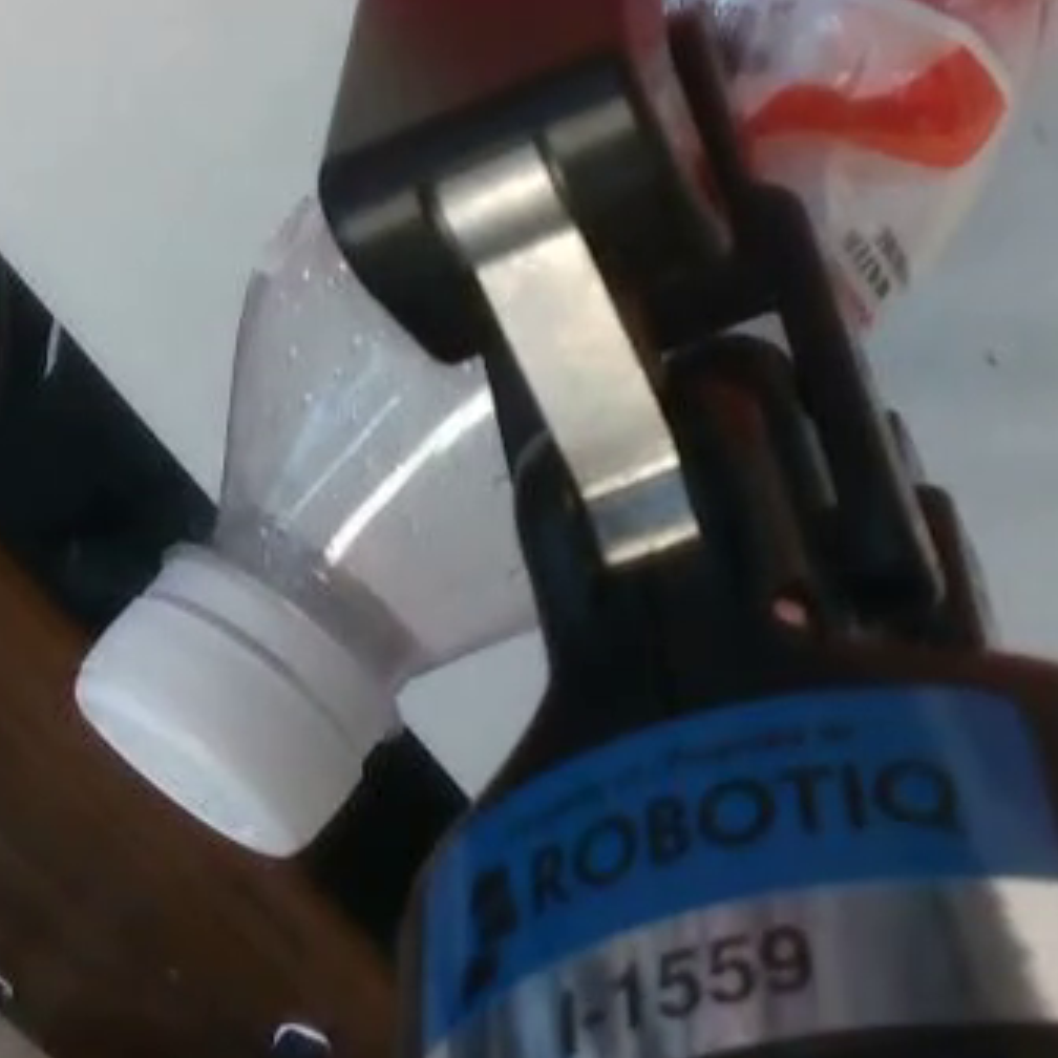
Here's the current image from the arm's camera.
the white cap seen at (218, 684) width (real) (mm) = 43
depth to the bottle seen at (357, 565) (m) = 0.265
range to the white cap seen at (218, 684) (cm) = 26.9
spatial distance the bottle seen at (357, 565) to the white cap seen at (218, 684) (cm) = 2.6
